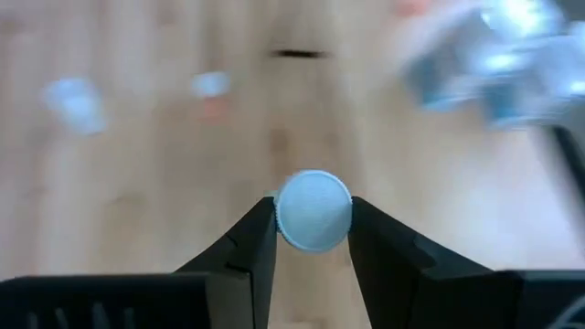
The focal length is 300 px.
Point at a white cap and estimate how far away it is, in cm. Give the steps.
Location: (313, 197)
Edge pixels: (313, 170), (313, 251)
Size in the image = 251 - 170 = 81 px
Real size ≈ 2.6 cm
Distance from the camera = focal length * real size / size in the image = 300 * 2.6 / 81 = 9.6 cm
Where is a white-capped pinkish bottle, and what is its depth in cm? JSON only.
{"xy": [484, 55], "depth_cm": 18.9}
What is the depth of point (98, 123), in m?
0.320
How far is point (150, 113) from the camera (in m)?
0.339
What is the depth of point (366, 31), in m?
0.476
